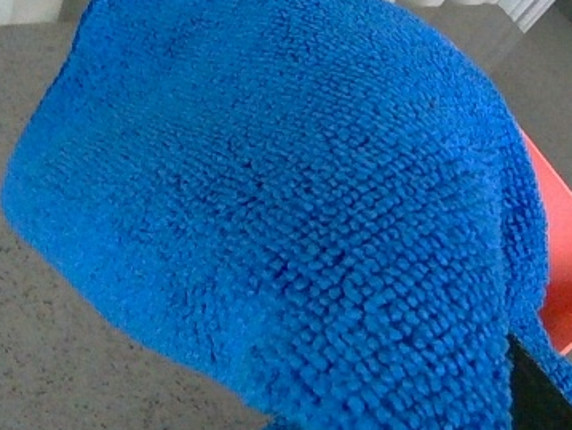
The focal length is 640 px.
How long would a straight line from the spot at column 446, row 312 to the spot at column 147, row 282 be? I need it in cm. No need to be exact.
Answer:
Estimated: 4 centimeters.
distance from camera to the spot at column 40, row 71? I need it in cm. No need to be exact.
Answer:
About 55 centimeters.
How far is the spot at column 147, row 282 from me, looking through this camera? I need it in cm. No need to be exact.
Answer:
About 9 centimeters from the camera.
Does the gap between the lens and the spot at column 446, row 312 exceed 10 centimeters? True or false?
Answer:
False
